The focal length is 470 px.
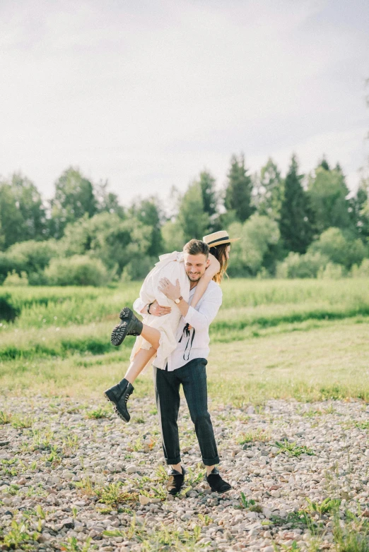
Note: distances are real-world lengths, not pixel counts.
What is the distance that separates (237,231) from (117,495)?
44639 mm

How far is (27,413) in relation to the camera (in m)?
7.29

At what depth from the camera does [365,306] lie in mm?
19016

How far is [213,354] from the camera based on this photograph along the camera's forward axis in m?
12.6

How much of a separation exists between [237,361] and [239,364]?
1.04 ft

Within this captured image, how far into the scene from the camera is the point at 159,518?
416 centimetres

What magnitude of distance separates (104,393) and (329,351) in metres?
9.15

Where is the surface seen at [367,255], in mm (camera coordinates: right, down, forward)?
(17356, -1981, 44438)

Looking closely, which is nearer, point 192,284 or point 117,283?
point 192,284

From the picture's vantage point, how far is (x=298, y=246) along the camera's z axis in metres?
50.3

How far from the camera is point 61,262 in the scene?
3147 centimetres

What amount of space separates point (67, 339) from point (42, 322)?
3.98m

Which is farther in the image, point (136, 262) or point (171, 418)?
point (136, 262)

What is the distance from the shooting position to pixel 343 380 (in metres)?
9.04

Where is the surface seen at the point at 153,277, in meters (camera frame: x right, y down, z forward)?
(-0.31, 0.01, 4.56)

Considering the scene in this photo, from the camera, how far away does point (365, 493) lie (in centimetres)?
439

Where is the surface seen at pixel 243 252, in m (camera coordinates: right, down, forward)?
(5.98, -2.40, 47.41)

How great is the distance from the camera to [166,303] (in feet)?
14.9

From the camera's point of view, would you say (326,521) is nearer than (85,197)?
Yes

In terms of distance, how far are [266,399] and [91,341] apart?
268 inches

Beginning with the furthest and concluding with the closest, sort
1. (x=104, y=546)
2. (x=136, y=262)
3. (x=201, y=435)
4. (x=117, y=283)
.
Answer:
(x=136, y=262), (x=117, y=283), (x=201, y=435), (x=104, y=546)

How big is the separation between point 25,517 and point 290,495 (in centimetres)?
243

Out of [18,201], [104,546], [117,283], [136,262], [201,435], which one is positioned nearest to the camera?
[104,546]
